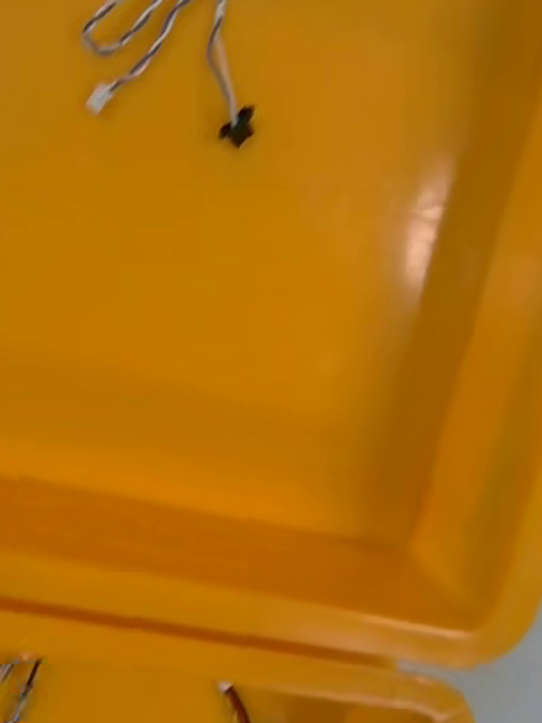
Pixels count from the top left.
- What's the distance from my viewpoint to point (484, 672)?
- 12.5 inches
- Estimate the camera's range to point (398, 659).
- 9.4 inches
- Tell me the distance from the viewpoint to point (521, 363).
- 10.3 inches
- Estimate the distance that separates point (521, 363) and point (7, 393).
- 7.5 inches
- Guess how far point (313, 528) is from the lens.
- 11.5 inches
